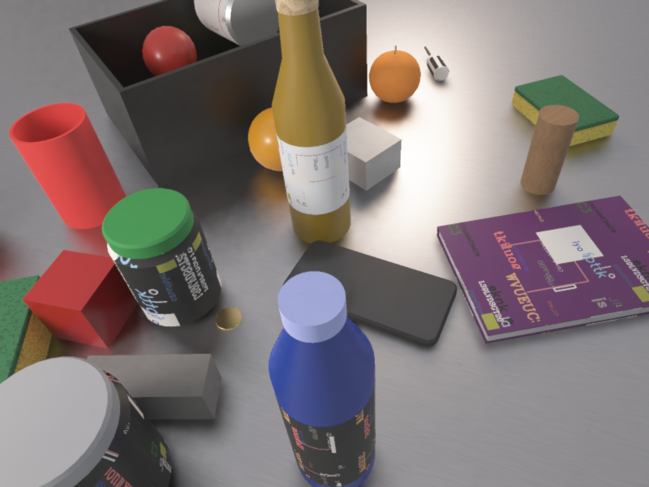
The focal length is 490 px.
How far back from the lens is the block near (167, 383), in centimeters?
Roughly 35.2 cm
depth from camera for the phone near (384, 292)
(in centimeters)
Roughly 42.8 cm
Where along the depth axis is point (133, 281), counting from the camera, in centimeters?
Roughly 38.3 cm
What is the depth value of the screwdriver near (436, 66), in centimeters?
Roughly 66.7 cm
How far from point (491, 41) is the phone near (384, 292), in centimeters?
Roughly 51.4 cm
